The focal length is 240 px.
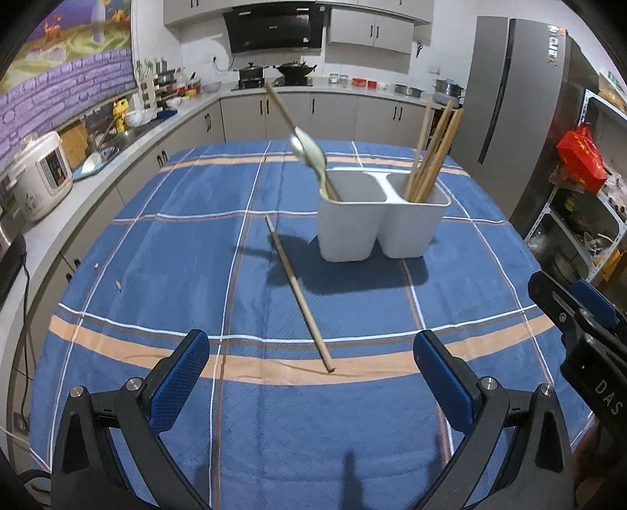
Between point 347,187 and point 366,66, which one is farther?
point 366,66

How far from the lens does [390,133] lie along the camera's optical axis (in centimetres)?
194.8

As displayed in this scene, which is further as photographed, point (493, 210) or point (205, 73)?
point (205, 73)

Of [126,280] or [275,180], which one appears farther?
[275,180]

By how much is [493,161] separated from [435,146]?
4.953 ft

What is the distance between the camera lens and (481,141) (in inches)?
49.76

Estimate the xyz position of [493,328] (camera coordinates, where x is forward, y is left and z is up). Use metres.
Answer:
(0.231, -0.227, -0.084)

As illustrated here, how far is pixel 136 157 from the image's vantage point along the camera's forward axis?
719 millimetres

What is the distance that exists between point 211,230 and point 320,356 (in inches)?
9.19

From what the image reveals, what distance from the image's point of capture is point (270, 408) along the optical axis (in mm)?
180

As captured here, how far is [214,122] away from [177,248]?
1.79 metres

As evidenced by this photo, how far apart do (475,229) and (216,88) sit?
2407mm

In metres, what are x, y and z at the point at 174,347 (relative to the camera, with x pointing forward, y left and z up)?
(0.209, 0.143, -0.089)

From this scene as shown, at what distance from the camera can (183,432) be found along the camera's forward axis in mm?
153

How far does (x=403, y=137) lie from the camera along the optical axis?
1.97 meters

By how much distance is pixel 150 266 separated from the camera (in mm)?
276

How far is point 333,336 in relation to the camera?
9.11 inches

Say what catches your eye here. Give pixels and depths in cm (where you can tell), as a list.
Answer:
- white two-compartment holder (382, 218): 24.8 cm
- rice cooker (39, 177)
- blue checked cloth (196, 243): 30.8 cm
